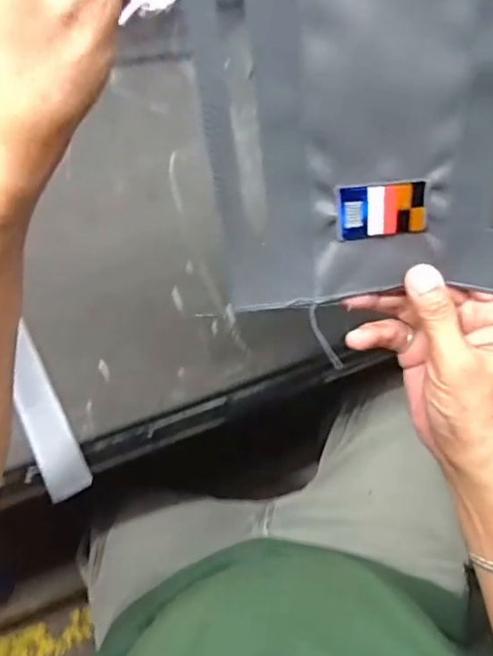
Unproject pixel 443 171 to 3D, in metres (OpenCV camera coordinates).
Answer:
(0.104, -0.082, 0.285)

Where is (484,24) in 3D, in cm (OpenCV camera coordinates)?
(10.7, -13.6, 23.9)

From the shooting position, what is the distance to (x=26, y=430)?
47.5 centimetres

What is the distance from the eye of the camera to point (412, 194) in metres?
0.295

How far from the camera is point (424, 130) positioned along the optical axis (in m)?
0.270

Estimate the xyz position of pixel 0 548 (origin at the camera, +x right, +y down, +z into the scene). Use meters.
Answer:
(-0.486, 0.438, 1.194)

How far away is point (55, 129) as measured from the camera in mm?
221

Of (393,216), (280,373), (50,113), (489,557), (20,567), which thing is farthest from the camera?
(20,567)

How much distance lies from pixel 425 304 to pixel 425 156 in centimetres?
8.5

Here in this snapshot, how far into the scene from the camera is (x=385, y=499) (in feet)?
1.903

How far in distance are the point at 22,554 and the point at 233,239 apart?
112.5 centimetres

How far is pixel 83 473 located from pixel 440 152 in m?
0.349

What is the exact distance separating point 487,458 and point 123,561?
1.567 feet

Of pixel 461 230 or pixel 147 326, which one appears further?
pixel 147 326

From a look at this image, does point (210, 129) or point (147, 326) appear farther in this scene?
point (147, 326)

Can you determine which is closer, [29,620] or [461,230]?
[461,230]

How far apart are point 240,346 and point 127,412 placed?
0.349ft

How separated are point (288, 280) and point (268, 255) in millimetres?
20

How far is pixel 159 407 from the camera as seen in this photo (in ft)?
1.540

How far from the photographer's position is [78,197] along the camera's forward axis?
1.866 feet

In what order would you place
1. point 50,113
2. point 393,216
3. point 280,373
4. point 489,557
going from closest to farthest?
point 50,113
point 393,216
point 489,557
point 280,373

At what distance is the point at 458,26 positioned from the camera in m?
0.240

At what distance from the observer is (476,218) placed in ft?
0.976
